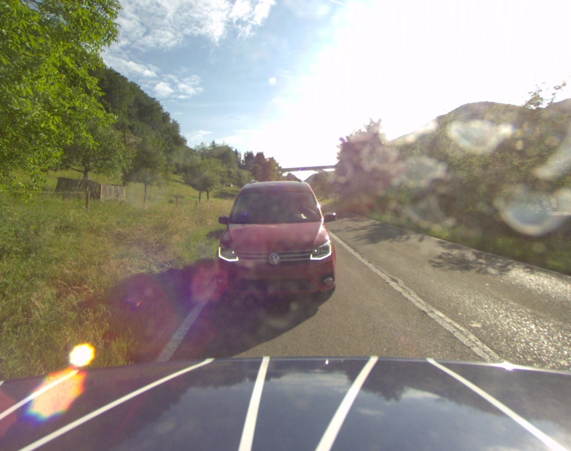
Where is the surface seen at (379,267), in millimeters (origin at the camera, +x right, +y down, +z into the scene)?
(2005, 877, 7153)

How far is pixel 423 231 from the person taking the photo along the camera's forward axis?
11899 millimetres

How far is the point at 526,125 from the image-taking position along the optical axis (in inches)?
650

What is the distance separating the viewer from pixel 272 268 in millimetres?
4153

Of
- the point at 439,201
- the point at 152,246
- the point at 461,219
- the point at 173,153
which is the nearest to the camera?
the point at 152,246

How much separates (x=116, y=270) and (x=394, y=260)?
6.06m

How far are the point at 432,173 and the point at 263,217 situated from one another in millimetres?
12405

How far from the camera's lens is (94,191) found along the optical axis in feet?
48.2

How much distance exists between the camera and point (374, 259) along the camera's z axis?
7978mm

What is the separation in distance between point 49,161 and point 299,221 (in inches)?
252

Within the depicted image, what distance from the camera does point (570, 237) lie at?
1006 cm

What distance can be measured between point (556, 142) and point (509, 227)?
27.0 ft

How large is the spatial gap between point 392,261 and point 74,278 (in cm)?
646

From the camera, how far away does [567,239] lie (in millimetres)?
9695

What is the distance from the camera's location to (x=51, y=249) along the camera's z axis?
6114 mm

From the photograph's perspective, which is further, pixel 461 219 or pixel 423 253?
pixel 461 219

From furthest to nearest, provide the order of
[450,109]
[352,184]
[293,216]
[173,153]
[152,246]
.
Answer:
[173,153] → [352,184] → [450,109] → [152,246] → [293,216]

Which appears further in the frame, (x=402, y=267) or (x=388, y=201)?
(x=388, y=201)

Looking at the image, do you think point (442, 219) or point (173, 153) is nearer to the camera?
point (442, 219)

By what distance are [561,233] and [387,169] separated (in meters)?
13.9

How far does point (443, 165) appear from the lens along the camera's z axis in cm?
1619

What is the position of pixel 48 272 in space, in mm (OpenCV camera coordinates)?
(-3759, 736, 4919)

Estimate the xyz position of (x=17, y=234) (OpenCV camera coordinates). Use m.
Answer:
(-5.32, 0.16, 6.04)
